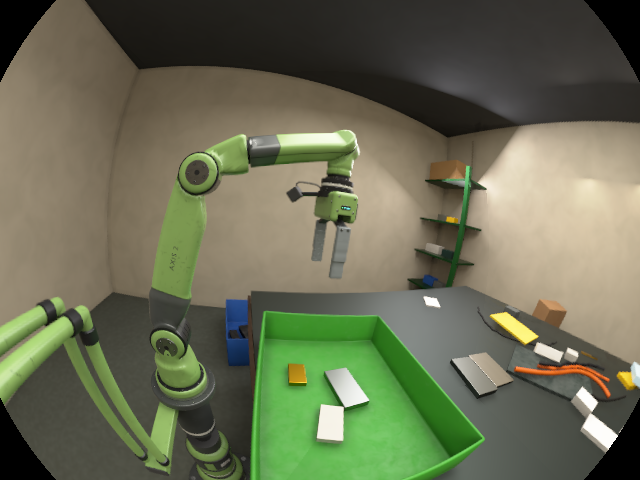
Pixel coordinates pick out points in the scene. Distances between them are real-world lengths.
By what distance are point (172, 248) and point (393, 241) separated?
300.6 centimetres

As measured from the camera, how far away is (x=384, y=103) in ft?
8.22

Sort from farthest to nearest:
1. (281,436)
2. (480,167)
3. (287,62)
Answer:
(480,167), (287,62), (281,436)

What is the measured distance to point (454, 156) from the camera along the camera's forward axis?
291.5 centimetres

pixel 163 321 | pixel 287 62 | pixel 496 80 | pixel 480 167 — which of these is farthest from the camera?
pixel 480 167

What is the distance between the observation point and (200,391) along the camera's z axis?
34.6 centimetres

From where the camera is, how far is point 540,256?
61.05 inches

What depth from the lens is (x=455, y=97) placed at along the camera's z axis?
1812 millimetres

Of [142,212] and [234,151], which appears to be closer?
[234,151]

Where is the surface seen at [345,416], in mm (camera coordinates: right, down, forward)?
(77, 531, 491)

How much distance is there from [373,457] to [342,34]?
8.455 ft

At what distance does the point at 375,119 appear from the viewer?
256.8 cm

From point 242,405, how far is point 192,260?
4.619 feet

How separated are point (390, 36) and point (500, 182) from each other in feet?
7.52

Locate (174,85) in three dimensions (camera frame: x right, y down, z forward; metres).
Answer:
(-1.766, -1.875, 1.702)

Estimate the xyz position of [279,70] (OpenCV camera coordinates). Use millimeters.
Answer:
(-488, -2042, 1997)

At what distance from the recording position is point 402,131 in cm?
272.6

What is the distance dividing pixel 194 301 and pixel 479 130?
184.28 inches

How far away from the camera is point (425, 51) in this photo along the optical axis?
1.25 meters

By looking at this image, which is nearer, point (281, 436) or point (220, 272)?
point (281, 436)

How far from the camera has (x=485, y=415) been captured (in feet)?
1.36

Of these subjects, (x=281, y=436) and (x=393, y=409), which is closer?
(x=281, y=436)

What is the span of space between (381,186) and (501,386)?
103.32 inches
